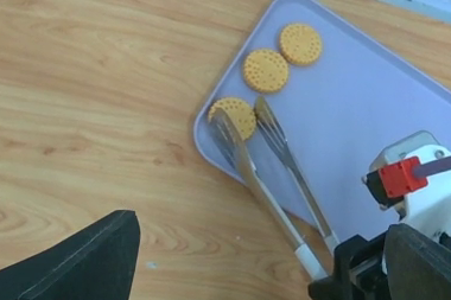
Prompt: To grasp the cookie at <265, 64>, what opening width is needed?
Response: 4.8 cm

Prompt: I'd like the distance from the camera to the purple tray.
Response: 55.3 cm

